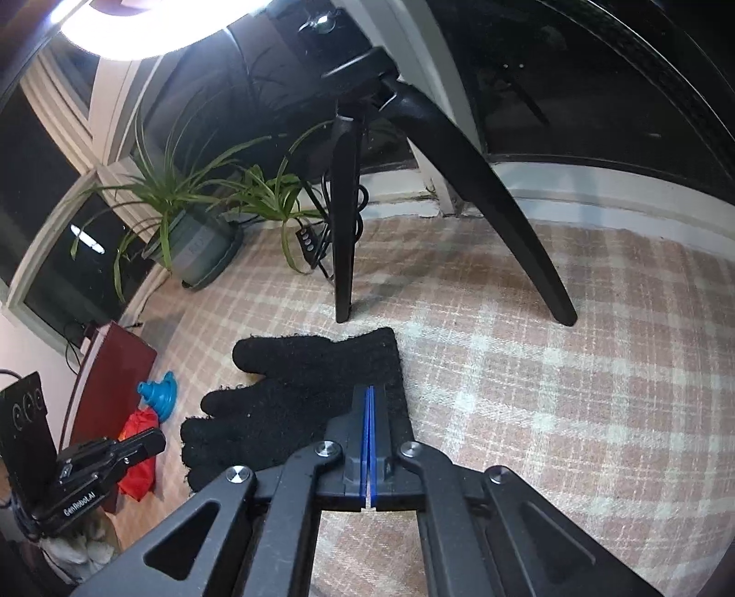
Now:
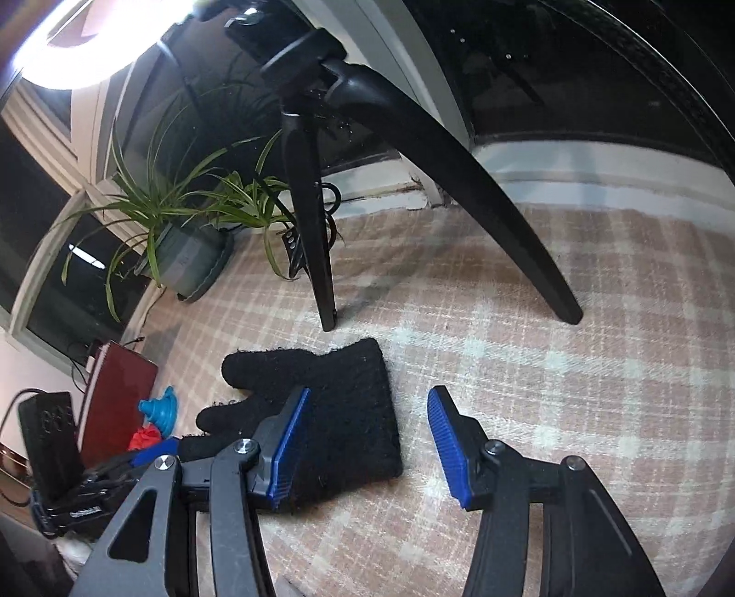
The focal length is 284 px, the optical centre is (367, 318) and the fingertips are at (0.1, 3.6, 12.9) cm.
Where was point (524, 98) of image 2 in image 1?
[534, 121]
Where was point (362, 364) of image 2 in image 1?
[381, 349]
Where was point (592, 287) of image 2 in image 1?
[586, 295]
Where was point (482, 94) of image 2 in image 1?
[495, 114]
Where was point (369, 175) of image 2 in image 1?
[385, 181]
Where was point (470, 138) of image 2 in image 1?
[482, 155]
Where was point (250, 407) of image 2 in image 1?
[261, 391]
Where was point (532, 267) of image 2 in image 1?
[537, 271]
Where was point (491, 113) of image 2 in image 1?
[502, 133]
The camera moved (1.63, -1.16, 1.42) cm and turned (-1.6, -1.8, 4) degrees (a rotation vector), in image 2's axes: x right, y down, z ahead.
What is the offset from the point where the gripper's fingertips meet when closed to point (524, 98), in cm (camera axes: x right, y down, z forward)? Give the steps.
Same point in image 1: (534, 121)
Lens distortion: too large to triangulate
Depth ≈ 14.8 cm
Right of the camera ≈ 12.5 cm
Down from the camera ≈ -17.5 cm
From the fingertips = (right, down, depth) − fingertips = (12.5, -17.5, 14.8) − (0.1, 3.6, 12.9) = (12.4, -21.1, 1.9) cm
Is that point where the fingertips would close? no
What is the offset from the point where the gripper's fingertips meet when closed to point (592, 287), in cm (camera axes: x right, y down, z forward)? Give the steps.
Same point in image 1: (586, 295)
Lens distortion: too large to triangulate
Depth ≈ 12.8 cm
Right of the camera ≈ 13.3 cm
Down from the camera ≈ -1.8 cm
From the fingertips = (right, down, depth) − fingertips = (13.3, -1.8, 12.8) − (0.1, 3.6, 12.9) = (13.2, -5.4, -0.1) cm
Is that point where the fingertips would close? no
